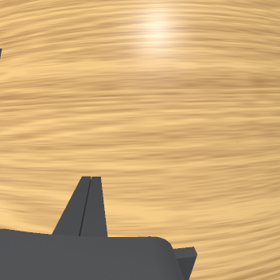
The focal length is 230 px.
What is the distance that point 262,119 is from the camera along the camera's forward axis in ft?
0.96

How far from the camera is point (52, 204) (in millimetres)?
258

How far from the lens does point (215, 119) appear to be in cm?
29.0

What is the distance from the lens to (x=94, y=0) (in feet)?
1.08

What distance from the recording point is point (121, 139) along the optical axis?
11.01 inches

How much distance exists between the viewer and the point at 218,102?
0.970ft

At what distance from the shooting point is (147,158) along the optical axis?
27.6 cm

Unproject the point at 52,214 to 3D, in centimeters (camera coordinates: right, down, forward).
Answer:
(-10.4, 9.2, 25.6)

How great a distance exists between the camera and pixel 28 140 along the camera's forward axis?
274 millimetres

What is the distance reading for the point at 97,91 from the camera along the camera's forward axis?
293 mm

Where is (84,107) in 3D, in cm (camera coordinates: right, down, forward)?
(-7.0, -4.1, 28.7)
